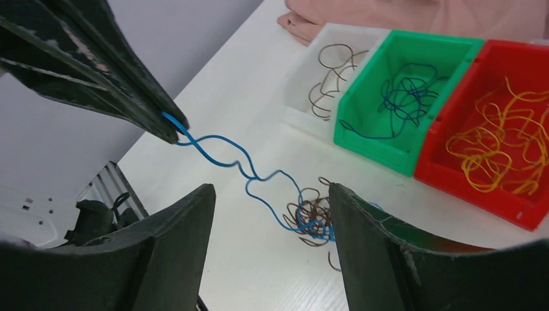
* **nearer the camera, the spot at [480, 229] or the spot at [226, 111]:** the spot at [480, 229]
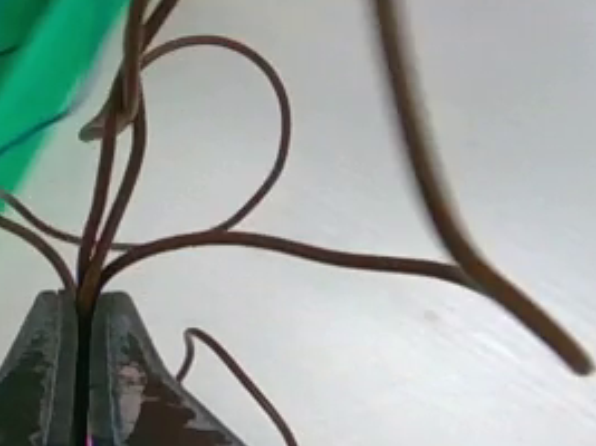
* **nearer the camera, the spot at [81, 357] or the spot at [179, 275]:** the spot at [81, 357]
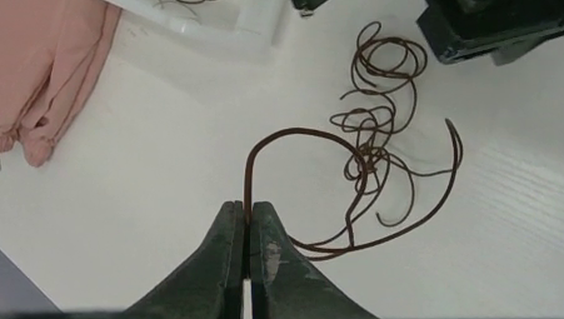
* **nearer the camera, the spot at [8, 158] or the spot at [442, 238]:** the spot at [442, 238]
